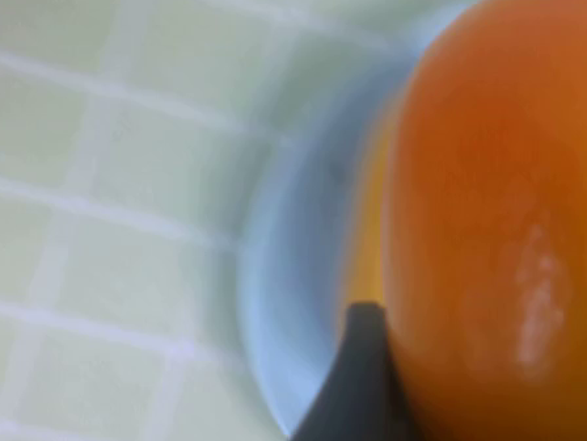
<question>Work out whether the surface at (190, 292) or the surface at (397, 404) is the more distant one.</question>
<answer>the surface at (190, 292)</answer>
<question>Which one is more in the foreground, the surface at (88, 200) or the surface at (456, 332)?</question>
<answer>the surface at (456, 332)</answer>
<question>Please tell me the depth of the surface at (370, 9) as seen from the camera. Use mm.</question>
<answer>251 mm</answer>
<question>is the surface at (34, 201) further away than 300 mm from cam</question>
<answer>no</answer>
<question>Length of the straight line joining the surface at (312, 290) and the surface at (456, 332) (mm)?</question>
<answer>160 mm</answer>
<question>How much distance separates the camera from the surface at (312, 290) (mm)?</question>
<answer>256 mm</answer>
